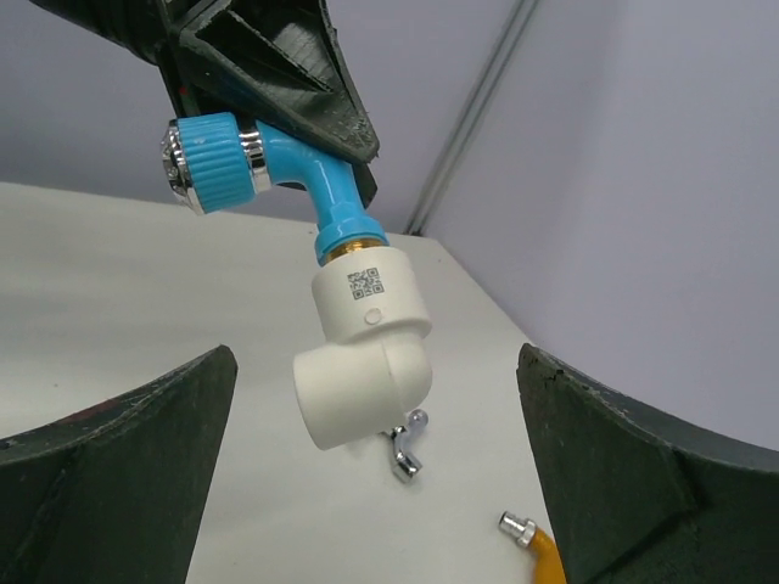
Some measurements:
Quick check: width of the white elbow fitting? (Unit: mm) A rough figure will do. Around 47 mm.
